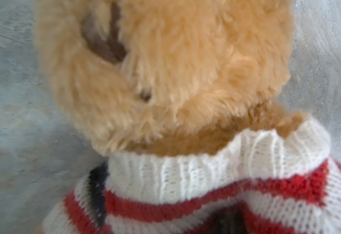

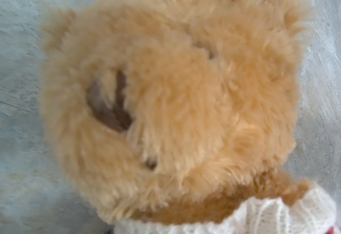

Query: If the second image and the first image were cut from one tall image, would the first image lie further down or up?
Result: down
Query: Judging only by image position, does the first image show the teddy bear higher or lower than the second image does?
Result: higher
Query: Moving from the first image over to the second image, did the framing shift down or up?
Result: up
